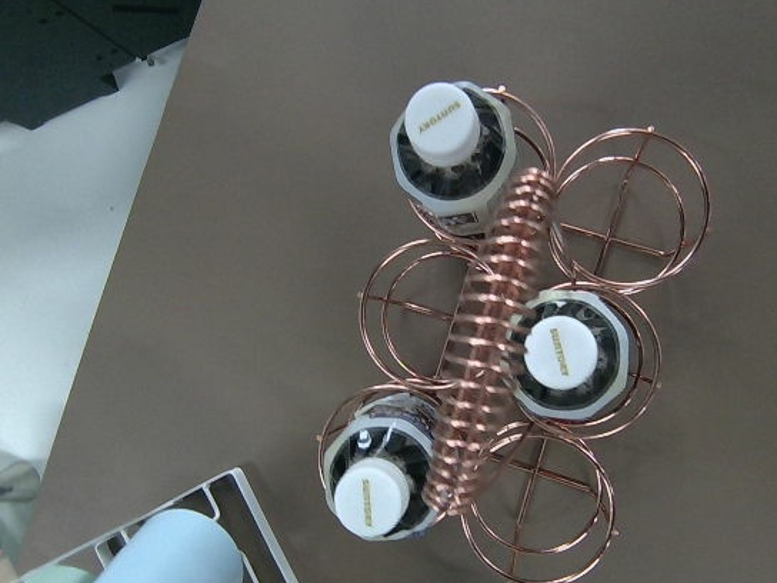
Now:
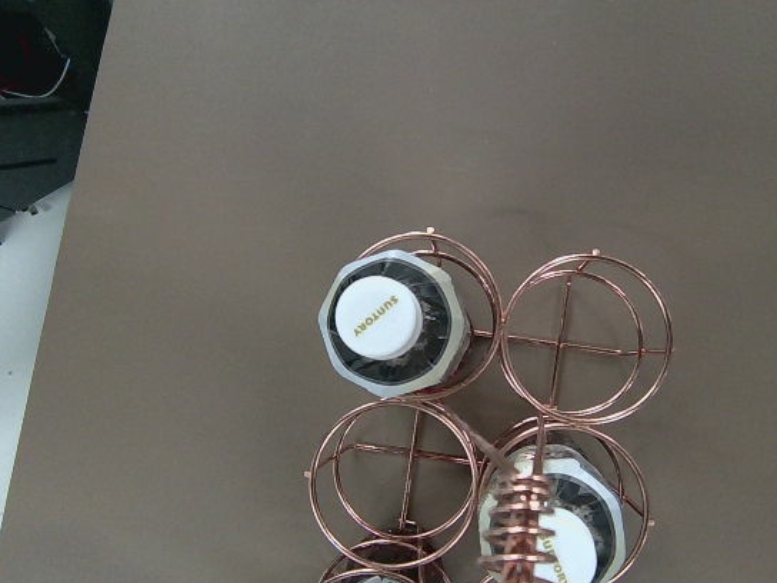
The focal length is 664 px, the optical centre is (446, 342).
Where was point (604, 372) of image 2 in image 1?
[646, 269]
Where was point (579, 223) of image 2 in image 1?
[646, 126]
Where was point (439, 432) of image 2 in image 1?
hidden
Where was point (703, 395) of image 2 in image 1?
[737, 305]
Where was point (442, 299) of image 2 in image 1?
[500, 129]
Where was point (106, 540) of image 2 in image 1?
[176, 353]
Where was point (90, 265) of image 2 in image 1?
[196, 107]
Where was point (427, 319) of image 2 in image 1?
[484, 141]
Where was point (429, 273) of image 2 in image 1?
[493, 105]
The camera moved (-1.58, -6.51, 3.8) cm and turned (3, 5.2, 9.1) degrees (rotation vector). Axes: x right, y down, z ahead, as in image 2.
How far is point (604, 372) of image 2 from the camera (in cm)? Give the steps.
Match in image 1: (646, 269)
Lens distortion: small
With the camera's turn undone = (646, 269) rotated by (-3, -5.2, -9.1) degrees = (570, 280)
Parallax in y = 280 - 372 = -92 px
Pixels from centre = 280 - 342 = -62 px
Depth = (focal length × move down - pixels from centre × move ahead) / parallax = (664 × (-6.51) - (-62) × 3.8) / (-92) = (-4322.64 - (-235.6)) / (-92) = -4087.04 / (-92) = 44.4 cm
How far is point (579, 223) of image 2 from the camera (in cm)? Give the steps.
Match in image 1: (646, 126)
Lens distortion: small
With the camera's turn undone = (646, 126) rotated by (-3, -5.2, -9.1) degrees = (547, 145)
Parallax in y = 145 - 223 = -78 px
Pixels from centre = 145 - 342 = -197 px
Depth = (focal length × move down - pixels from centre × move ahead) / parallax = (664 × (-6.51) - (-197) × 3.8) / (-78) = (-4322.64 - (-748.6)) / (-78) = -3574.04 / (-78) = 45.8 cm
